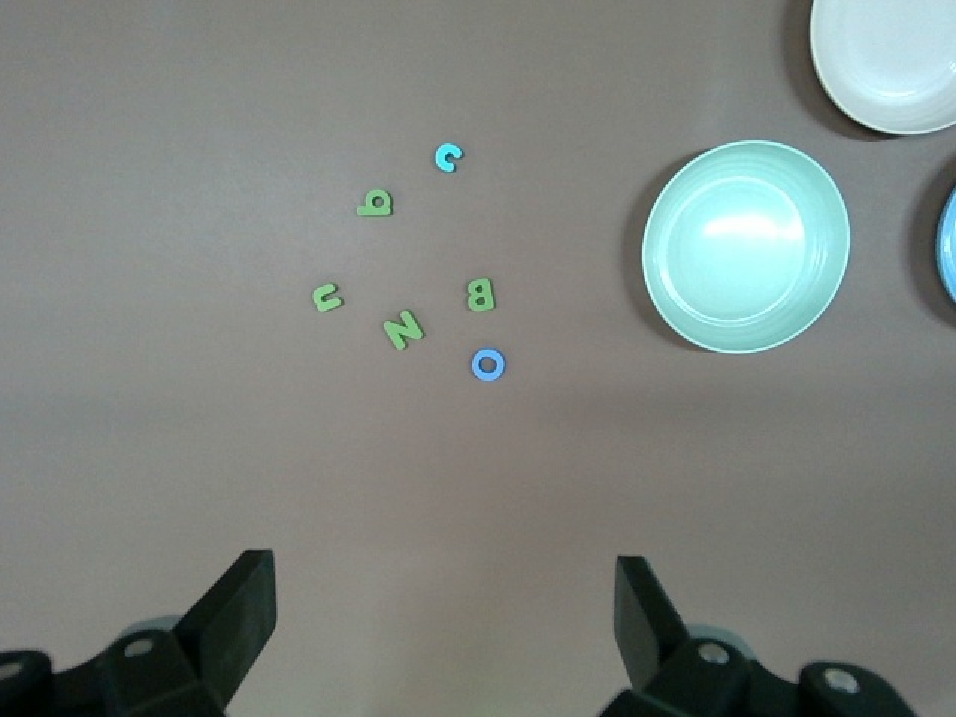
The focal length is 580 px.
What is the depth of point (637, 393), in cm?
59.6
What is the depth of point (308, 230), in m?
0.565
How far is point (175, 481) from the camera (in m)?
0.611
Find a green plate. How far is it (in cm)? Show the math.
Pixel: (749, 224)
Edge pixels: (746, 142), (746, 351)
Span in the image = 351 - 142 = 209 px
Actual span: about 19.6 cm
Distance from the camera = focal length * actual span / span in the image = 580 * 19.6 / 209 = 54.4 cm
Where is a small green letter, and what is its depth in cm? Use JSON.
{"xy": [410, 329], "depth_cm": 58.0}
